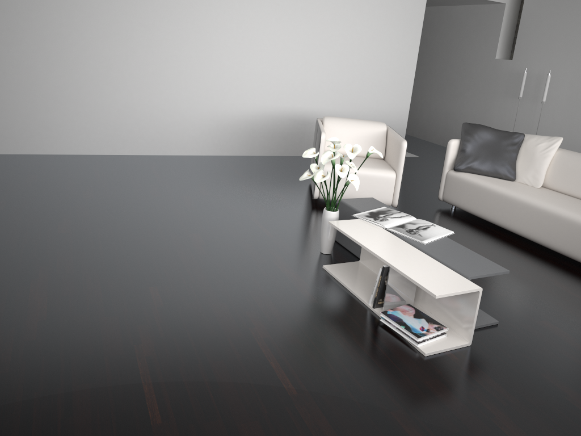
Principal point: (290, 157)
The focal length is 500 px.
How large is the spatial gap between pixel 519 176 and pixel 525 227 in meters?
0.70

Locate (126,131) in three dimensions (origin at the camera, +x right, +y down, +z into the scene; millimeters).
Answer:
(-1780, -289, 5432)

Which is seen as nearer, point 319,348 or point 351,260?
point 319,348

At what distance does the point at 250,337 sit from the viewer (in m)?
2.35

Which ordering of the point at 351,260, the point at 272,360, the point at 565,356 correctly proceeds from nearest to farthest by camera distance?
the point at 272,360 → the point at 565,356 → the point at 351,260

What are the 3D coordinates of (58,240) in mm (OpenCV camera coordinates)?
(-1470, 522, 3168)

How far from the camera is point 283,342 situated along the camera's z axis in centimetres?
234

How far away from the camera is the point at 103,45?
513 cm

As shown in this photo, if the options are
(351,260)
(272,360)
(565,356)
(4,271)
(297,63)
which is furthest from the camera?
(297,63)

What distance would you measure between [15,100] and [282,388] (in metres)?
4.22

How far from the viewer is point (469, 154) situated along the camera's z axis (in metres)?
4.61

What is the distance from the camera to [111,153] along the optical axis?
5.42 metres

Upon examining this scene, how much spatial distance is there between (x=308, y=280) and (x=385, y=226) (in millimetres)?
583

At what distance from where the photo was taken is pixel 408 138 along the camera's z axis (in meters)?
8.75

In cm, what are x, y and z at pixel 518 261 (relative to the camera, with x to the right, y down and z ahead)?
(166, 76, 363)

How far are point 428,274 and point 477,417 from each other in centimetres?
68

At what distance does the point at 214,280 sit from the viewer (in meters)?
2.87

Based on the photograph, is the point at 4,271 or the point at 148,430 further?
the point at 4,271

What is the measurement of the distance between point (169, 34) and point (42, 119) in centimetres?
156

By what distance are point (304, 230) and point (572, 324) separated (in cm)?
183

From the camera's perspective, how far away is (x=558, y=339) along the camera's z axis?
8.63ft

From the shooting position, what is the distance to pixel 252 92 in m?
5.91

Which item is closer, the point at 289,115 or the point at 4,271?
the point at 4,271
